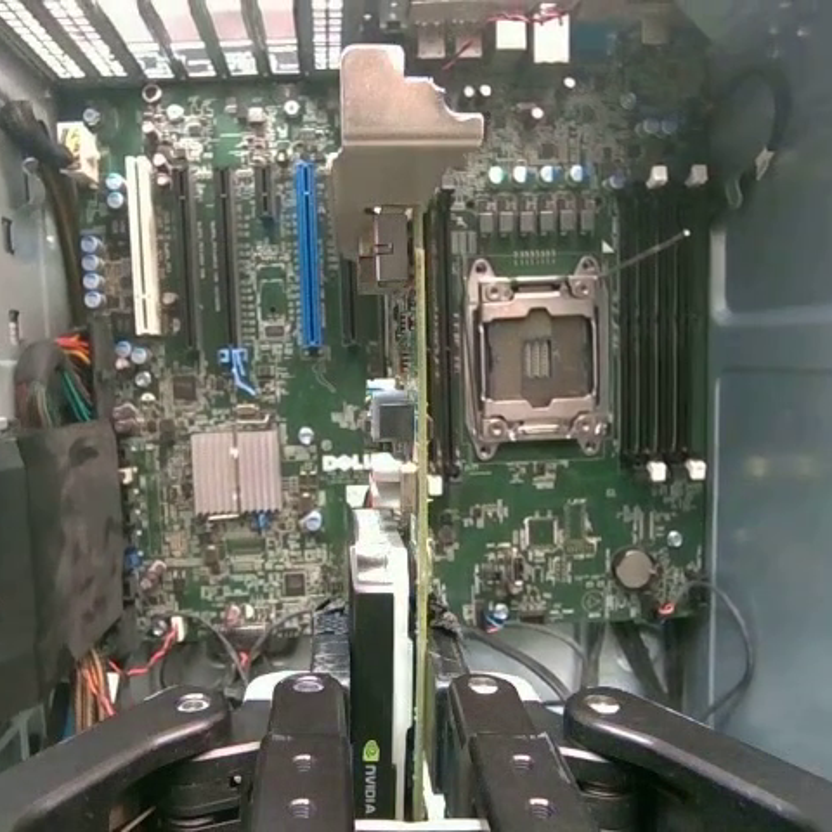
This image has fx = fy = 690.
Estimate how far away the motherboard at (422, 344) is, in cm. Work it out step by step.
Physical span ≈ 31.0 cm
Endpoints: (99, 374), (703, 318)
Span in pixels = √((703 - 99)² + (374 - 318)²) = 607 px
Distance = focal length · physical span / span in pixels = 690 · 31.0 / 607 = 35.2 cm
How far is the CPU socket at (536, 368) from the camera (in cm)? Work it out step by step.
Physical span ≈ 8.4 cm
Endpoints: (535, 276), (538, 441)
Span in pixels = √((538 - 535)² + (441 - 276)²) = 165 px
Distance = focal length · physical span / span in pixels = 690 · 8.4 / 165 = 35.1 cm
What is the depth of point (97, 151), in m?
0.338
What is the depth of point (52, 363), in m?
0.293
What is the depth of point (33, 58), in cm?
30.0
